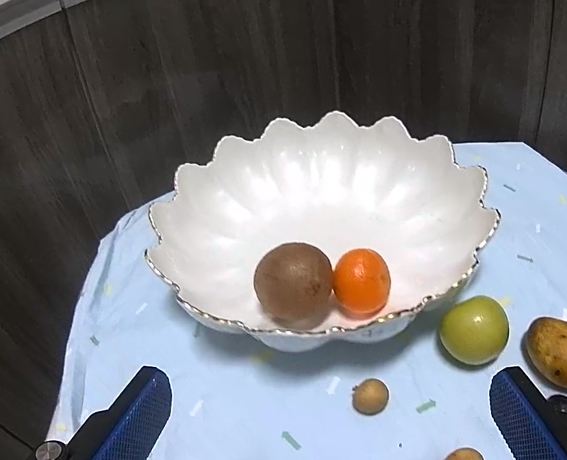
Quick check: how far is pixel (319, 109) from pixel (309, 43) (inches)? 5.2 in
Is the distance from the camera to pixel (405, 28) smaller than the distance from the camera to pixel (309, 43)? Answer yes or no. yes
Now determine: pixel (382, 249) or pixel (358, 23), which is farther from the camera? pixel (358, 23)
